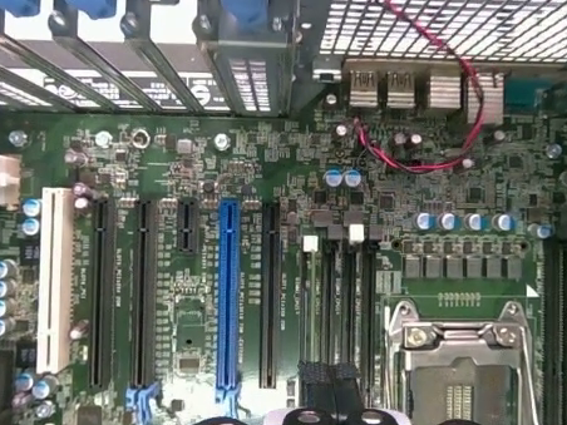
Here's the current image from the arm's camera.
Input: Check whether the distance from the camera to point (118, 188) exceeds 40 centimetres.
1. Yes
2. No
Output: 2
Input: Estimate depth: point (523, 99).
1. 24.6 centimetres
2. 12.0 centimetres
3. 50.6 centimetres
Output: 1
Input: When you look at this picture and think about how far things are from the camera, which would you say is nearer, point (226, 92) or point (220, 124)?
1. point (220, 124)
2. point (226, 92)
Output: 2
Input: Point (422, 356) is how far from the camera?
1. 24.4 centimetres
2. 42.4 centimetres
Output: 1
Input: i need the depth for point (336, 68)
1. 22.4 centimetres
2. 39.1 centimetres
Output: 1
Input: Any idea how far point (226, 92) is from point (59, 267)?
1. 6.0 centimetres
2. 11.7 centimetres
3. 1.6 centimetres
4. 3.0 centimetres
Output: 2
